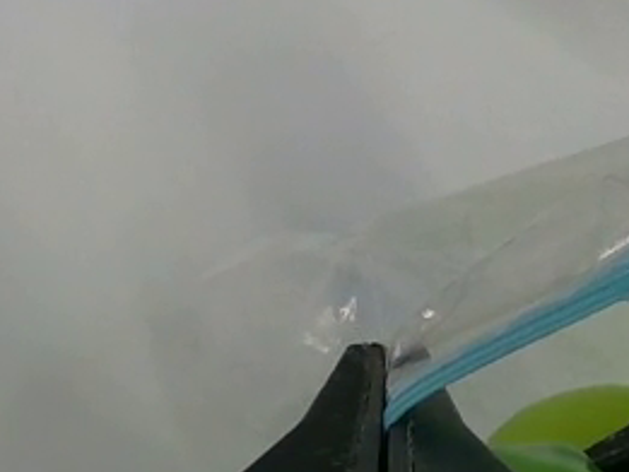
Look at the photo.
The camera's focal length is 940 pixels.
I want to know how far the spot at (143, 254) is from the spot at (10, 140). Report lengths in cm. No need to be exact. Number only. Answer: 5
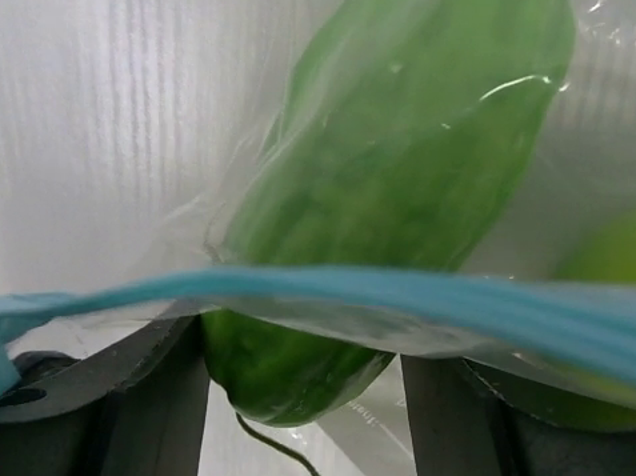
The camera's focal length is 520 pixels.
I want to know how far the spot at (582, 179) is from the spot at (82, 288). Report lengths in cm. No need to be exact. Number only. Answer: 16
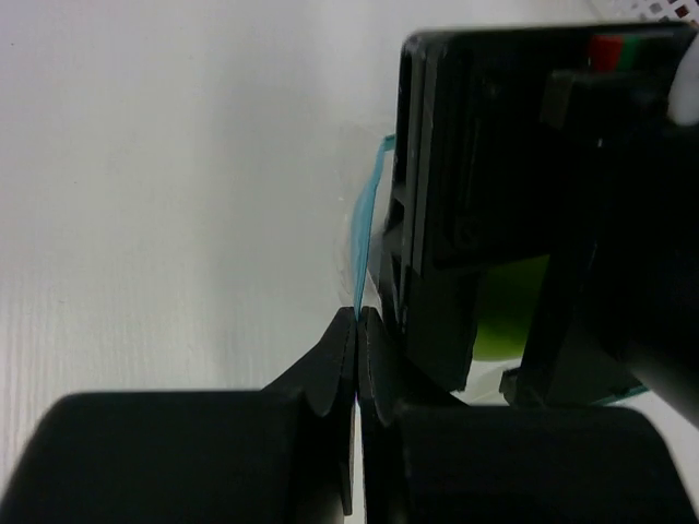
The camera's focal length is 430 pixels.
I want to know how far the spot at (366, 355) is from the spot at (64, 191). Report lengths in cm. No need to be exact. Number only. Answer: 20
